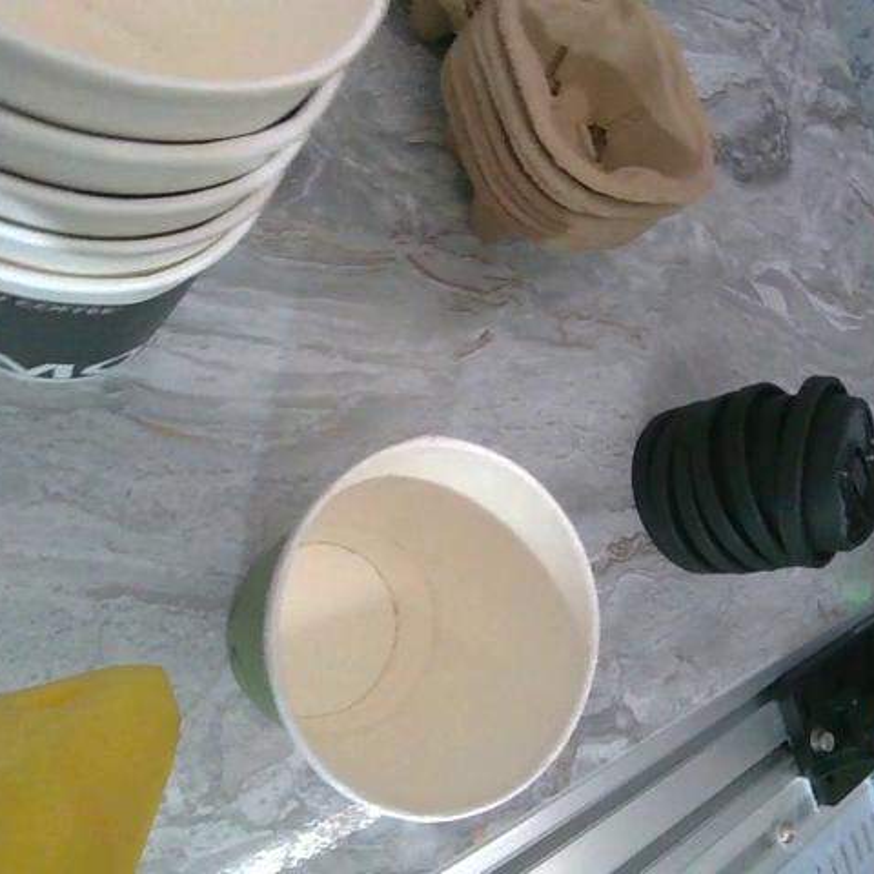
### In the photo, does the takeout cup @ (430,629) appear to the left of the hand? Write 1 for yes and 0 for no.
1

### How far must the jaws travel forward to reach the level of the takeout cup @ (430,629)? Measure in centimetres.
13.3 centimetres

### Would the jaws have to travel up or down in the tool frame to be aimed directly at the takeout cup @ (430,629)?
down

